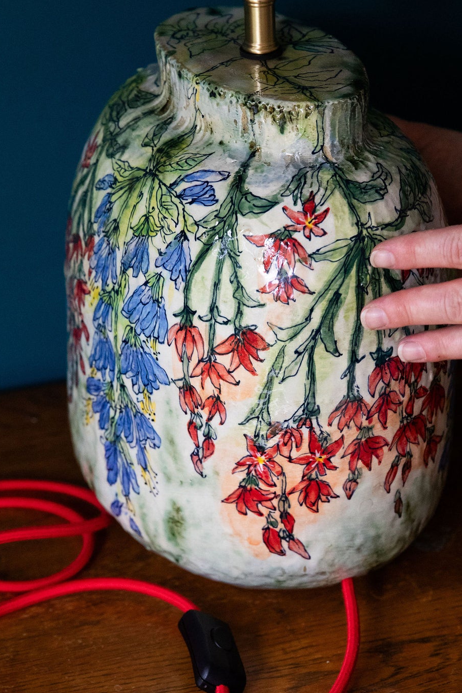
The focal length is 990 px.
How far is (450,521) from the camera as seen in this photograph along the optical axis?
76 cm

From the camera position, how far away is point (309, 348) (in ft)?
1.87

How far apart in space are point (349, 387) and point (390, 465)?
0.07 metres

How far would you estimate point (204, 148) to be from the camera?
1.97ft

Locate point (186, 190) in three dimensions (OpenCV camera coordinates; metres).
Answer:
(-0.03, -0.09, 0.59)

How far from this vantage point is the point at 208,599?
0.70 meters

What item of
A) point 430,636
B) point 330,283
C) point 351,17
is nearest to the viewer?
point 330,283

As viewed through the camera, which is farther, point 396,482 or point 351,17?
point 351,17

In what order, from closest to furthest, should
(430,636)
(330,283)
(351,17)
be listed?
(330,283) → (430,636) → (351,17)

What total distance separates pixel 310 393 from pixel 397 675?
0.68ft

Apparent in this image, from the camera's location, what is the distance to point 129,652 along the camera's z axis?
2.17 feet

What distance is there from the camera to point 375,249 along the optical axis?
57 centimetres

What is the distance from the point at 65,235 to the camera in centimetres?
83

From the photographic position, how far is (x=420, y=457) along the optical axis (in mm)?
636

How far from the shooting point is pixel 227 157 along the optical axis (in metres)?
0.59

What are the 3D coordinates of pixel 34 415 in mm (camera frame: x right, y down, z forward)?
(-178, 62, 900)

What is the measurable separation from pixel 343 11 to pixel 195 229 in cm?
40

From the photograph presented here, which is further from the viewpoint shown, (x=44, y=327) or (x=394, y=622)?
(x=44, y=327)

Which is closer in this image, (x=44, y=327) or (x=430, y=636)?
(x=430, y=636)

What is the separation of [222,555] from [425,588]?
163 mm

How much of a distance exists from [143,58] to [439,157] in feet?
0.86

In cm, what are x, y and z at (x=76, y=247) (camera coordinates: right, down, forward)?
(-10, -7, 67)

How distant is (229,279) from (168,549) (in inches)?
8.1
